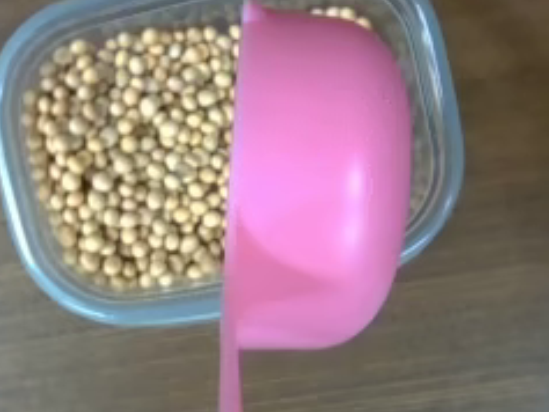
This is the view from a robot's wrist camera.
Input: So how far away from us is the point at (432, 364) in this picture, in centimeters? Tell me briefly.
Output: 33.4 centimeters from the camera.
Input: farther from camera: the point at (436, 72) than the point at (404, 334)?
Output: nope
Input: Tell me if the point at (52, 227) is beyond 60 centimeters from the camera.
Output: nope
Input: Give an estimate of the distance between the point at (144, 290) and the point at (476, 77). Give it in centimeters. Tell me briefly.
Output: Roughly 17.3 centimeters.
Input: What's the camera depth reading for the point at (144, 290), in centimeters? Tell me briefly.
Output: Estimated at 27.1 centimeters.
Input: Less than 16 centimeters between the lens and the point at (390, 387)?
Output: nope
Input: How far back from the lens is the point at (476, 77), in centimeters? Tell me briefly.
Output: 33.8 centimeters or so.
